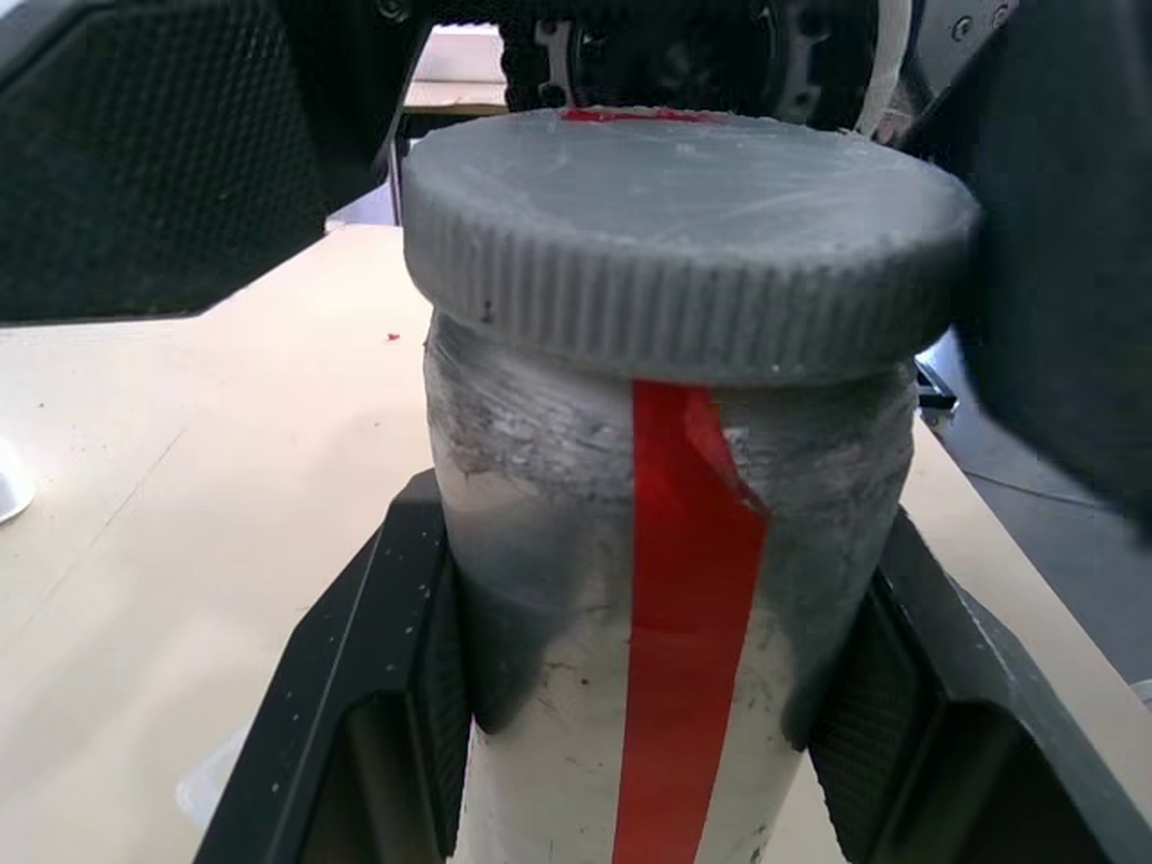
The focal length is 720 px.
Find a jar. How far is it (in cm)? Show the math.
Position in the image: (668, 612)
Edges: (440, 487), (900, 487)
Apparent span = 900 - 440 = 460 px
True span ~ 4.1 cm
Depth = focal length * true span / apparent span = 720 * 4.1 / 460 = 6.4 cm
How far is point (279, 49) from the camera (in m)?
0.066
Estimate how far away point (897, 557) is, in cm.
6.9
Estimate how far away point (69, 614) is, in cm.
25.6
